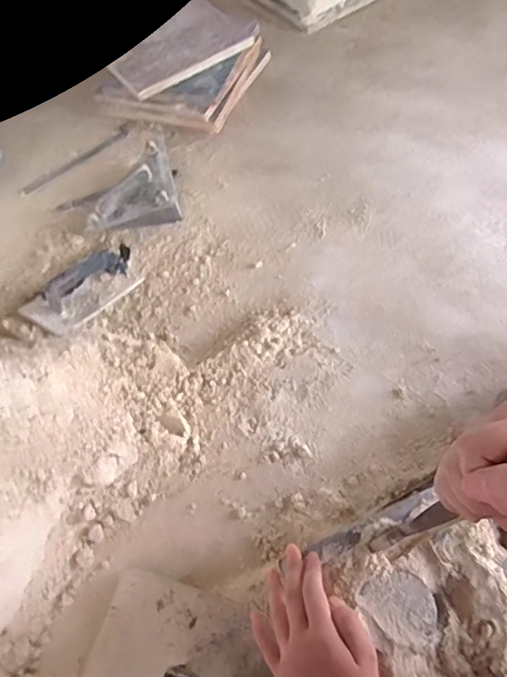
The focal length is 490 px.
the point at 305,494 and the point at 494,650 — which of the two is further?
the point at 305,494

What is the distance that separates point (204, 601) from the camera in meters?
0.55

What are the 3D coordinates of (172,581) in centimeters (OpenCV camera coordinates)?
(-9.4, 28.4, 56.4)

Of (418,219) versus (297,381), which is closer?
(297,381)

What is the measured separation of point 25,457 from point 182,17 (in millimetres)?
855

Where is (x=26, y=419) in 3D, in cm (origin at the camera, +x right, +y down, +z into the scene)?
(-25.8, 9.5, 57.8)

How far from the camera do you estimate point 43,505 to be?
1.905 feet

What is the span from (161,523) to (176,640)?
0.431 feet

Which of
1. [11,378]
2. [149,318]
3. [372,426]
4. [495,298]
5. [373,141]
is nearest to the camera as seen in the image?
[11,378]

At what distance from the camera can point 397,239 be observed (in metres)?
0.77

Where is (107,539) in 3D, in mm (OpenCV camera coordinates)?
(-178, 247, 604)

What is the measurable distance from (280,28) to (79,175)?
0.52m

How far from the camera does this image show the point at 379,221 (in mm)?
790

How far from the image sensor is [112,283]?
79.2cm

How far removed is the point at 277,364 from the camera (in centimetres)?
70.3

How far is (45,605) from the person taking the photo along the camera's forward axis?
571 millimetres

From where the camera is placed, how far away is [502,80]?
90.8cm

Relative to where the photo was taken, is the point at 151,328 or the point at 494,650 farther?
the point at 151,328

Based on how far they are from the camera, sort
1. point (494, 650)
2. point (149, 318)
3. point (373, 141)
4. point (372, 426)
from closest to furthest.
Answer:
point (494, 650) < point (372, 426) < point (149, 318) < point (373, 141)

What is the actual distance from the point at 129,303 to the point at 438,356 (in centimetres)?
47.7

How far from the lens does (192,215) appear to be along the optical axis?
869mm

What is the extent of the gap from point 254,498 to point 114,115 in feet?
2.54

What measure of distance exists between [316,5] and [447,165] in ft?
1.55
